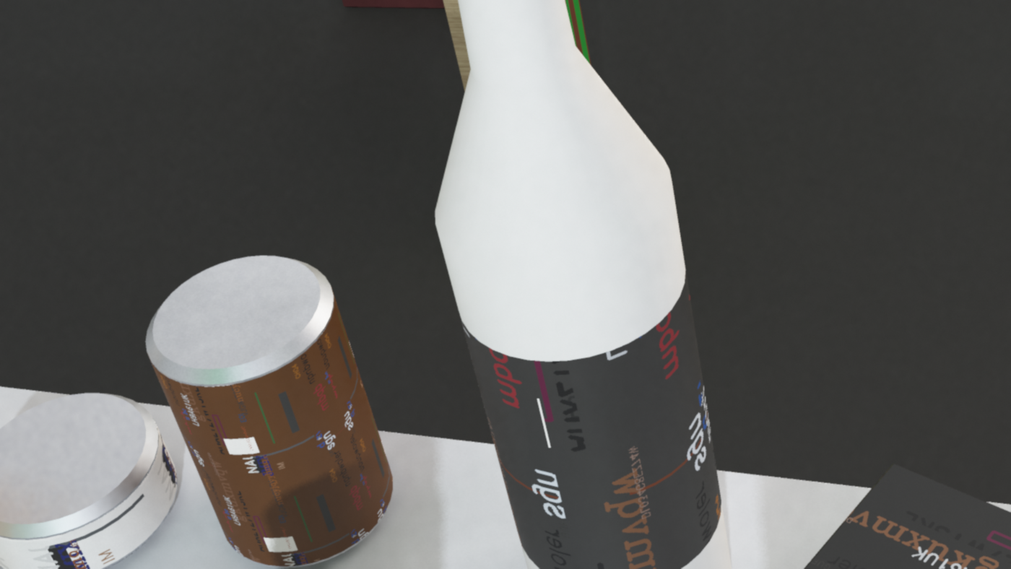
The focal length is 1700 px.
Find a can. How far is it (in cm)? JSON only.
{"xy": [272, 409], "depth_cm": 63.5}
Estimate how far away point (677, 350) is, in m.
0.552
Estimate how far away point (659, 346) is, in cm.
54.3
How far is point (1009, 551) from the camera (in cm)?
43.3
